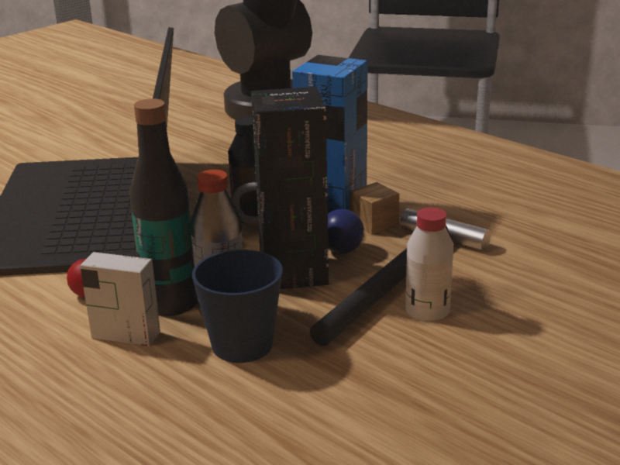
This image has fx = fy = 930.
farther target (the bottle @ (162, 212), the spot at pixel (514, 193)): The spot at pixel (514, 193)
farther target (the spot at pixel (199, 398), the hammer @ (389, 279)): The hammer @ (389, 279)
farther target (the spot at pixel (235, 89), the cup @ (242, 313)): The spot at pixel (235, 89)
